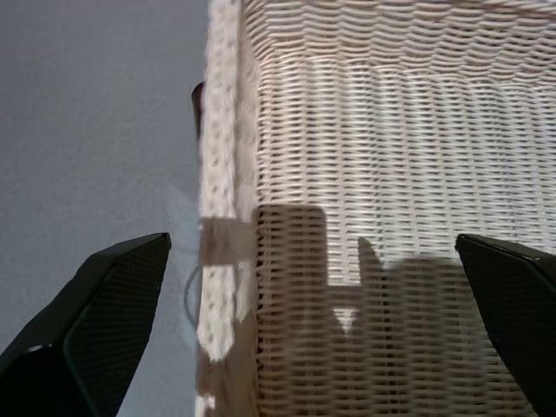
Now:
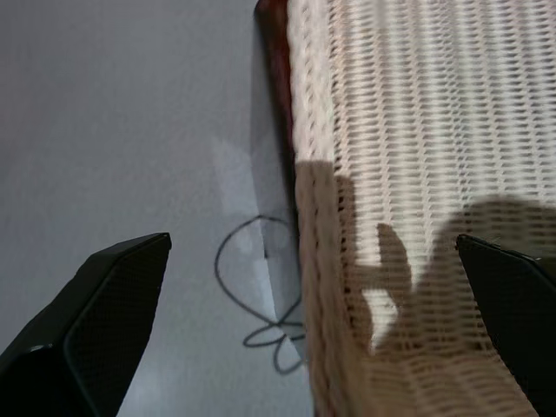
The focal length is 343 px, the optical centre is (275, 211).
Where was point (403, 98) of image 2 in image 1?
[326, 167]
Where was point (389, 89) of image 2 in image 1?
[313, 157]
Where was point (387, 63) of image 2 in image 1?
[312, 133]
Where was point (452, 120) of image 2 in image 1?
[373, 189]
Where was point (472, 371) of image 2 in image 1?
out of view
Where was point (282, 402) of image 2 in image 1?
out of view
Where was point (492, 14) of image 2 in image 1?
[411, 89]
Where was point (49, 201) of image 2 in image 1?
out of view
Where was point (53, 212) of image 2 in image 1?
out of view
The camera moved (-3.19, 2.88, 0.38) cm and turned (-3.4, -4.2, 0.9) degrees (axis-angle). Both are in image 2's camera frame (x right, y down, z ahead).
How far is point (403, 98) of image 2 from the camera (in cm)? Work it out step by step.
Same point in image 1: (326, 167)
Lens distortion: small
Corrected for the turn = (326, 167) rotated by (3.4, 4.2, -0.9) degrees = (352, 144)
Disparity in x = 352 − 403 = -51 px
Pixels from centre = 352 − 275 = 77 px
Depth = (focal length × move right − pixels from centre × move ahead) / disparity = (343 × (-3.19) − 77 × 0.38) / (-51) = (-1094.17 − 29.26) / (-51) = -1123.43 / (-51) = 22.0 cm
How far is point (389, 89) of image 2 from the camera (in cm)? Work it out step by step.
Same point in image 1: (313, 157)
Lens distortion: small
Corrected for the turn = (313, 157) rotated by (3.4, 4.2, -0.9) degrees = (338, 134)
Disparity in x = 338 − 389 = -51 px
Pixels from centre = 338 − 275 = 63 px
Depth = (focal length × move right − pixels from centre × move ahead) / disparity = (343 × (-3.19) − 63 × 0.38) / (-51) = (-1094.17 − 23.94) / (-51) = -1118.11 / (-51) = 21.9 cm
